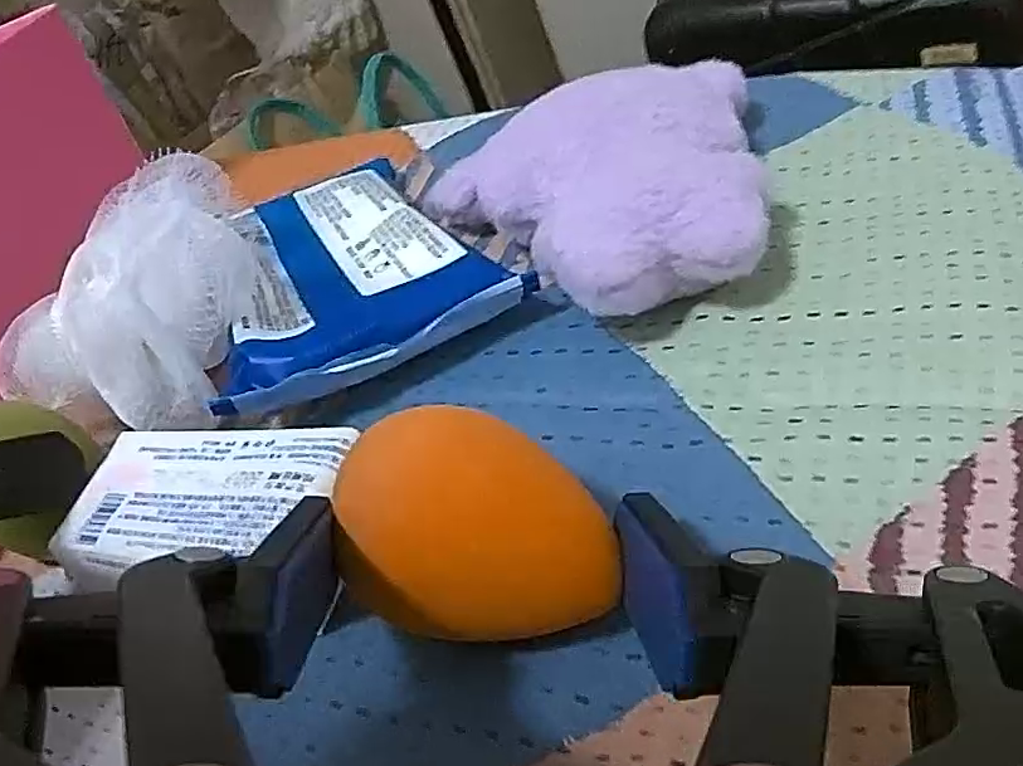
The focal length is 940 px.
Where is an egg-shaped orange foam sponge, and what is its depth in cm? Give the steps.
Location: (469, 535)
Edge pixels: (339, 532), (604, 513)
Size in the image = √((604 - 339)² + (532 - 513)²) = 266 px
Real size ≈ 4.1 cm
Depth = focal length · real size / size in the image = 940 · 4.1 / 266 = 14.5 cm
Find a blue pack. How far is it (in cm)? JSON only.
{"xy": [364, 284], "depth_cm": 24.9}
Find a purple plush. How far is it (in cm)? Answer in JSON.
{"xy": [629, 183], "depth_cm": 21.7}
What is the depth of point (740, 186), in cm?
20.9
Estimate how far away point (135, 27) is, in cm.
142.5
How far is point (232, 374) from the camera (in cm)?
23.3
